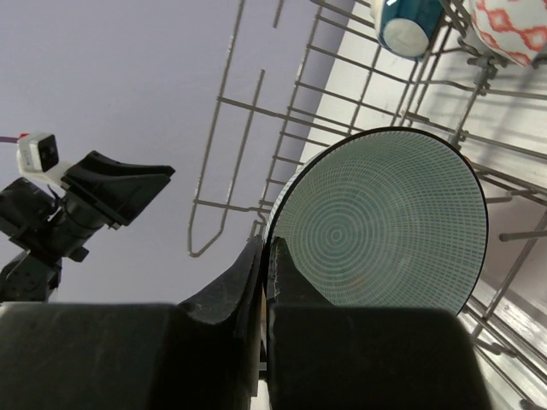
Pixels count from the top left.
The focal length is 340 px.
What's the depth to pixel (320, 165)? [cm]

15.5 cm from the camera.

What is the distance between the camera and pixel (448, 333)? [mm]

Roughly 32 mm.

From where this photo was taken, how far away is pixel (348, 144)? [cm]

Roughly 15.0 cm from the viewpoint.

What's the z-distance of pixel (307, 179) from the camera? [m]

Its depth is about 0.158 m.

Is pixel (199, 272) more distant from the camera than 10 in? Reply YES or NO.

YES.

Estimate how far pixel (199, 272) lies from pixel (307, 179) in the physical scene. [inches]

Around 30.8 in.

